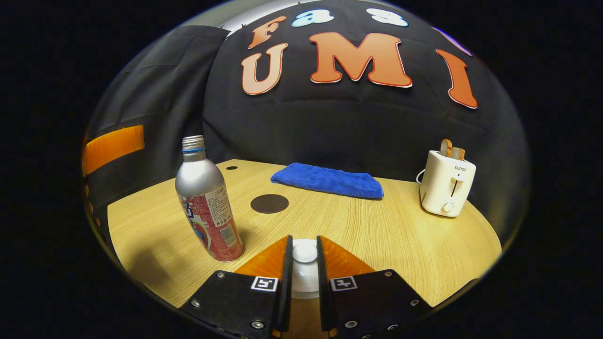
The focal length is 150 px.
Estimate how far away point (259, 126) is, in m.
0.663
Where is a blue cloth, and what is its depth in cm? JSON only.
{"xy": [330, 181], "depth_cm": 45.8}
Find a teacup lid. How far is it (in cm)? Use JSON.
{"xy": [305, 252], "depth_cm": 11.8}
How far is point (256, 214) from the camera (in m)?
0.310
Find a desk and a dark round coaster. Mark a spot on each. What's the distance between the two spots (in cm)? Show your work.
Desk: at (401, 235), depth ≈ 22.2 cm
Dark round coaster: at (270, 203), depth ≈ 35.8 cm
Gap across the image ≈ 27.5 cm
Depth gap = 35.8 - 22.2 = 13.6 cm
Distance = √(gap across the image² + depth gap²) = √(27.5² + 13.6²) = 30.7 cm
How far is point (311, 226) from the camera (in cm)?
27.4
